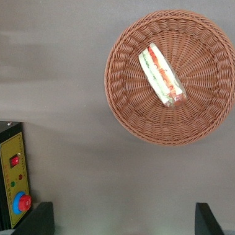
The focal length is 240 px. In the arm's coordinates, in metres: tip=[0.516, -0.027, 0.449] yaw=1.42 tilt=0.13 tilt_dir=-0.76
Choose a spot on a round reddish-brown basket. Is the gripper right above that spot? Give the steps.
Round reddish-brown basket: pixel (130, 114)
Where the gripper would land: (151, 101)
Offset right in the picture ≈ -0.050 m
Offset up in the picture ≈ -0.028 m
Picture right, in the arm's axes = (cos(yaw), sin(yaw)) = (cos(1.42), sin(1.42)) = (0.150, 0.989)
Picture up, in the arm's axes = (-sin(yaw), cos(yaw)) = (-0.989, 0.150)
Move = offset right × picture right + offset up × picture up = -0.050 × (0.150, 0.989) + (-0.028) × (-0.989, 0.150) = (0.020, -0.054) m
Target = tip + move = (0.516, -0.027) + (0.020, -0.054) = (0.536, -0.081) m
Length of the move = √(0.020² + (-0.054)²) = 0.058 m
Lined up (within 0.02 m)? 0.058 ≥ 0.02, so no
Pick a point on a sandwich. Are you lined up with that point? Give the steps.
Sandwich: pixel (160, 77)
Where the gripper would land: (151, 101)
Offset right in the picture ≈ 0.022 m
Offset up in the picture ≈ 0.064 m
Picture right, in the arm's axes = (cos(yaw), sin(yaw)) = (cos(1.42), sin(1.42)) = (0.150, 0.989)
Picture up, in the arm's axes = (-sin(yaw), cos(yaw)) = (-0.989, 0.150)
Move = offset right × picture right + offset up × picture up = 0.022 × (0.150, 0.989) + 0.064 × (-0.989, 0.150) = (-0.060, 0.031) m
Target = tip + move = (0.516, -0.027) + (-0.060, 0.031) = (0.456, 0.004) m
Length of the move = √((-0.060)² + 0.031²) = 0.068 m
Lined up (within 0.02 m)? 0.068 ≥ 0.02, so no
